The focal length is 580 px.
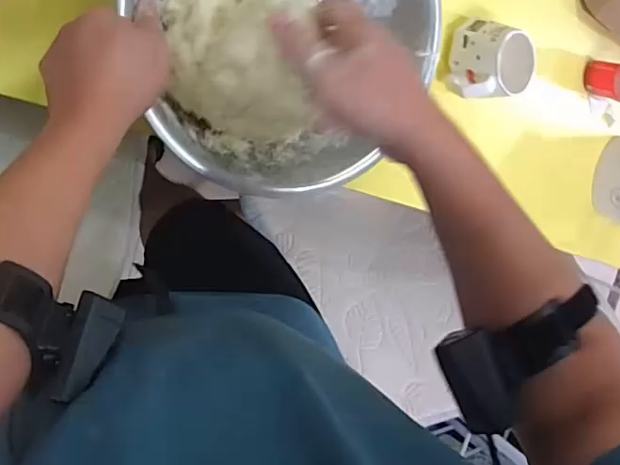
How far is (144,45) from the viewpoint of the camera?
1.238ft

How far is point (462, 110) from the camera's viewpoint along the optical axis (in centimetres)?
79.9

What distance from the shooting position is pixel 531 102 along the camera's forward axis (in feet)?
2.75

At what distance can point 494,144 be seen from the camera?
828mm

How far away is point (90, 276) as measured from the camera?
20.20 inches

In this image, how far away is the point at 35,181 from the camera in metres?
0.31

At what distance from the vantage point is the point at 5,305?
26.9 centimetres

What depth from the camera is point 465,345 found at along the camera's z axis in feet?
1.15

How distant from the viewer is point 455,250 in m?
0.38
